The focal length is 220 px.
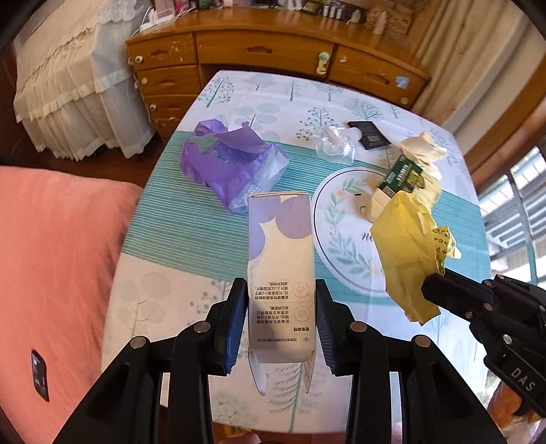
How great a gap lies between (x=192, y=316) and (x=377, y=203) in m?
0.287

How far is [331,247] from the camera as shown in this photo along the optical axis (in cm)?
28.2

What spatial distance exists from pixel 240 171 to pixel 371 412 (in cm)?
24.7

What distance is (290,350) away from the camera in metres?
0.105

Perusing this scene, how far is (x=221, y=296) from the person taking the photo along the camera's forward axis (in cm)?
24.8

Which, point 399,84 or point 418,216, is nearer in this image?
point 418,216

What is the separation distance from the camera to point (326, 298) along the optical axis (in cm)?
9.9

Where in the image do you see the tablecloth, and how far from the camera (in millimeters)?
(183, 216), 289 millimeters

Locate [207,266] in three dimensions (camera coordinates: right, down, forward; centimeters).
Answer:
(-8.2, 5.4, 26.3)

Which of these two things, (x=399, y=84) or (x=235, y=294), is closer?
(x=235, y=294)

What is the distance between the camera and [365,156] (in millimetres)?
356

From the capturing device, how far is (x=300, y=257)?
0.119 meters

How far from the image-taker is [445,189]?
347 mm

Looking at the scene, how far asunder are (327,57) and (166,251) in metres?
0.732

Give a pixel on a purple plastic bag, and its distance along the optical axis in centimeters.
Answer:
(229, 165), 25.0 centimeters

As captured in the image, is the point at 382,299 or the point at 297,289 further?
the point at 382,299

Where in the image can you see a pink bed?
(45, 258)

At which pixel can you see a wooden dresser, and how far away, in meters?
[269, 56], 0.616 meters

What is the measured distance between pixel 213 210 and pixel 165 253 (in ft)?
0.290

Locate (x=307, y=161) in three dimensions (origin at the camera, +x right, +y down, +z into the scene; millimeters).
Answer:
(55, -96, 339)

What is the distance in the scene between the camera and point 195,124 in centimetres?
36.5
